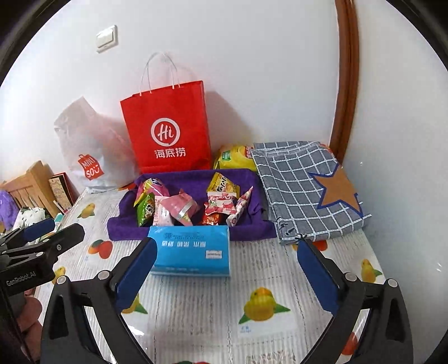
distance camera to point (223, 294): 259mm
distance the checked cloth near (304, 191) to point (223, 294): 313mm
the checked cloth near (304, 191) camera depth: 414mm
point (219, 181) z distance from camera: 413mm
Euclidean distance point (140, 293) to point (219, 181): 305mm
front-most of point (107, 172), point (140, 293): Point (140, 293)
farther one between point (152, 123) and point (271, 334): Point (152, 123)
dist point (152, 123) to point (107, 172): 210mm
